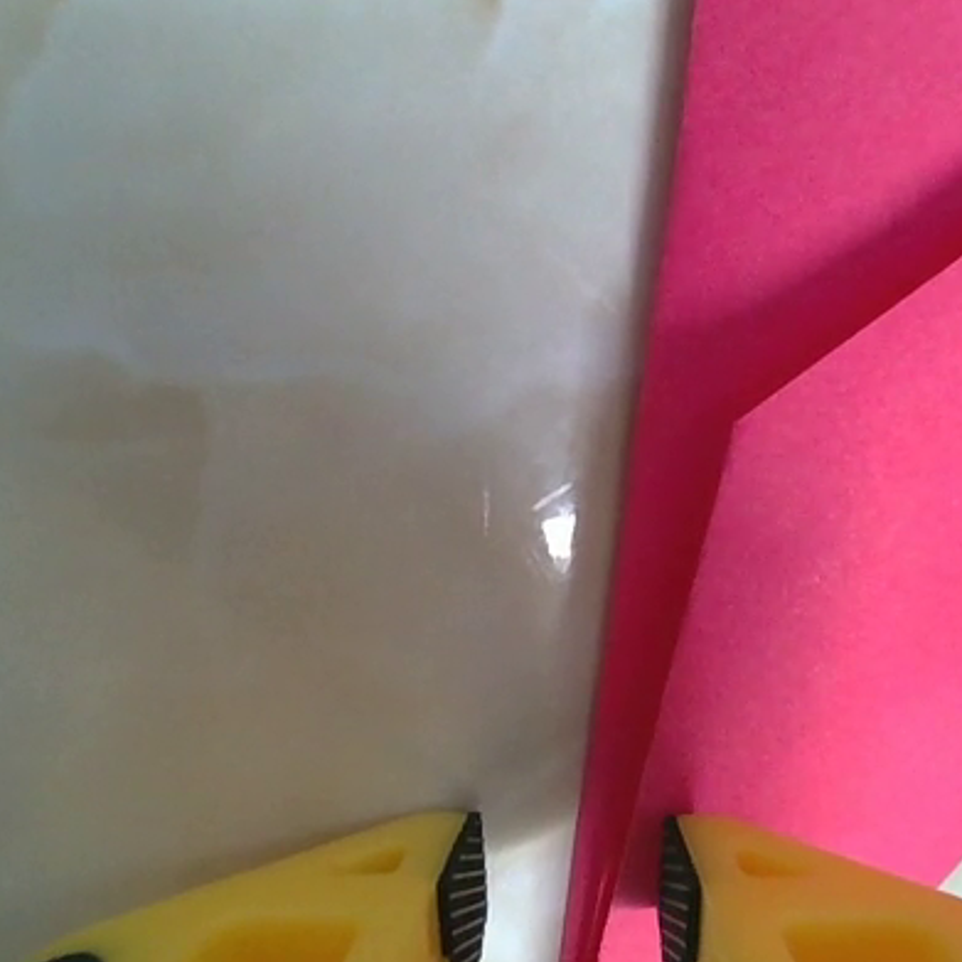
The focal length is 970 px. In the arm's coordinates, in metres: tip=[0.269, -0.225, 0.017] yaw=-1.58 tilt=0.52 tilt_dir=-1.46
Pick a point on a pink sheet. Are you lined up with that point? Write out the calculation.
Pink sheet: at (916, 515)
Spot straight below the gripper: (549, 829)
Gap right in the image ≈ 0.044 m
Gap up in the image ≈ 0.027 m
Image right, in the arm's axes = (cos(yaw), sin(yaw)) = (cos(-1.58), sin(-1.58)) = (-0.009, -1.000)
Image up, in the arm's axes = (-sin(yaw), cos(yaw)) = (1.000, -0.009)
Move = gap right · image right + gap up · image up = 0.044 · (-0.009, -1.000) + 0.027 · (1.000, -0.009) = (0.027, -0.044) m
Target = tip + move = (0.269, -0.225) + (0.027, -0.044) = (0.296, -0.269) m
Length of the move = √(0.027² + (-0.044)²) = 0.052 m
Lined up (within 0.02 m)? 0.052 ≥ 0.02, so no
